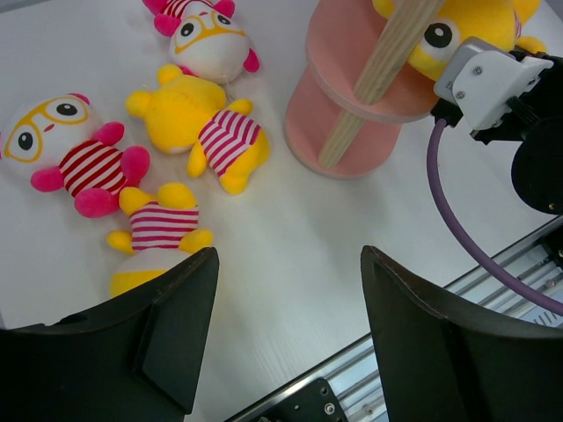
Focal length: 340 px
is the yellow stuffed toy @ (186,114) on the right or left of the robot hand in this shot? left
Which direction, right or left, takes the gripper closer to the striped shirt @ (231,132)? left
If the gripper moves 0.4 metres forward, will its fingertips undershoot the striped shirt @ (231,132)? no
